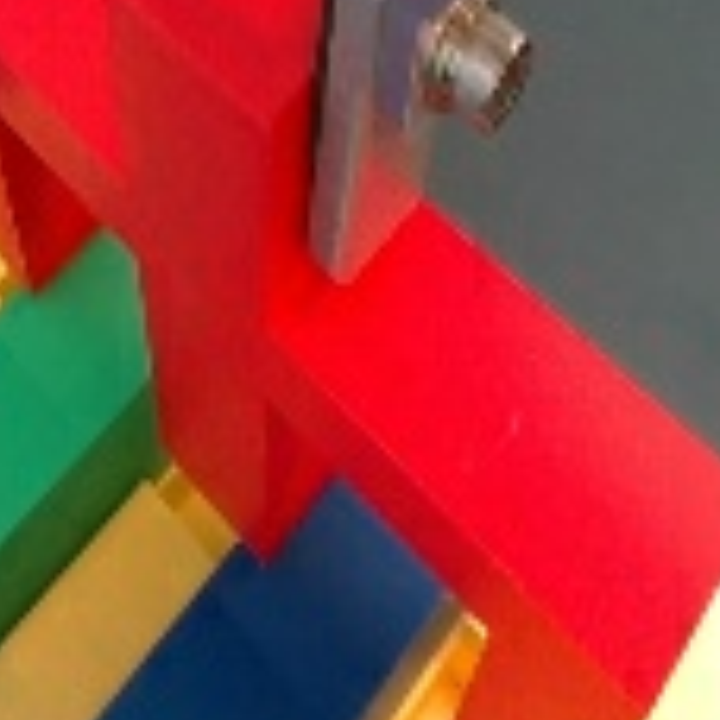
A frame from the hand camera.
How far apart, point to point, are the spot at 91,274 and the spot at 590,401? [centimeters] Tell me briefly. -> It comes to 12.7 cm.
How far apart, point to point, are the spot at 28,72 and the spot at 584,533? [centimeters] Tell me briefly. -> It comes to 10.9 cm.
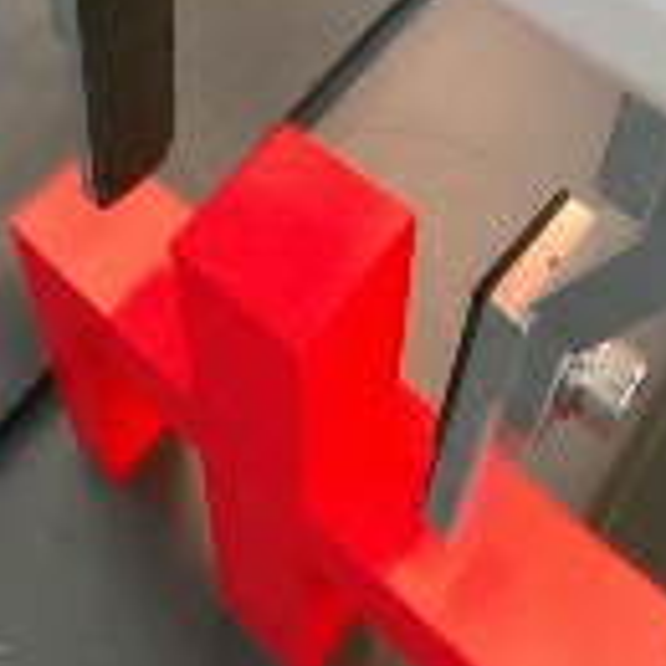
How far apart, point to point, are the spot at 381,161 and the spot at 422,268? [centimeters] Tell me briefly. -> It comes to 4.2 cm.
How far apart, point to point, are the spot at 345,43 and the spot at 576,140? [centimeters] Tell me briefly. -> It comes to 8.9 cm.
